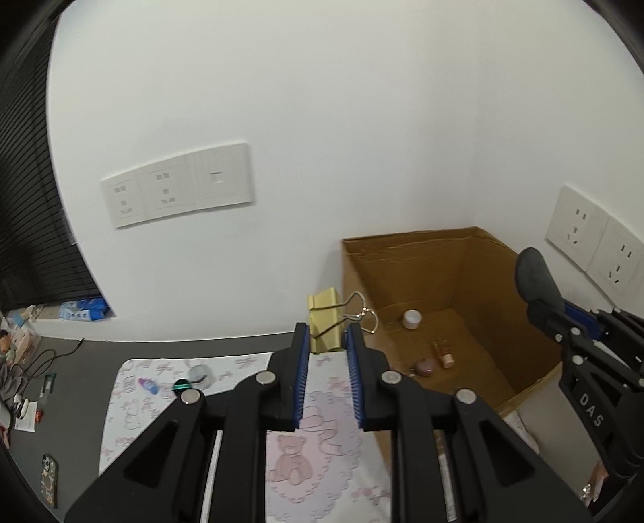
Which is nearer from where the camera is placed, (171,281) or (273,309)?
(171,281)

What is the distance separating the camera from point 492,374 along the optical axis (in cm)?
36.2

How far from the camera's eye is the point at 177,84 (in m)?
0.212

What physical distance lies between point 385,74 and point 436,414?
36.7 cm

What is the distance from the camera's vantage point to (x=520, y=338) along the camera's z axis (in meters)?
0.316

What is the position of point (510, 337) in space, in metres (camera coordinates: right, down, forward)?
(0.327, 0.129, 0.342)

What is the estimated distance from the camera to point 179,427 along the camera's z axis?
4.8 centimetres

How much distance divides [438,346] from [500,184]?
0.325 m

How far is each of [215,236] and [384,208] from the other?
10.61 inches

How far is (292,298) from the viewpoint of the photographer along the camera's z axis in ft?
1.490

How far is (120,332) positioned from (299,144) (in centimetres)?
58.8

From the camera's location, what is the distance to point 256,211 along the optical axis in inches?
13.60

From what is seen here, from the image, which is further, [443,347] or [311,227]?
[443,347]

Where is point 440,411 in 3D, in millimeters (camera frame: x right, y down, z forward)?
(36, 46, 63)

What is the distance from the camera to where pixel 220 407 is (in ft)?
0.210

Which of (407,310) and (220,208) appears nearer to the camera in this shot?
(220,208)

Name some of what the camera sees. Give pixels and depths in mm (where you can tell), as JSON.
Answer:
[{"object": "phone", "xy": [49, 479]}, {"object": "open cardboard box", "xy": [479, 278], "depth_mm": 418}, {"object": "grey disc", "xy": [198, 373], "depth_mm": 407}, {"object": "white cap", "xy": [411, 319], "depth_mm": 467}, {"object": "small blue-pink bottle", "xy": [148, 385], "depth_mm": 367}, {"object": "yellow binder clip", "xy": [325, 322], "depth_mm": 126}]

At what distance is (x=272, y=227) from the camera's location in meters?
0.365
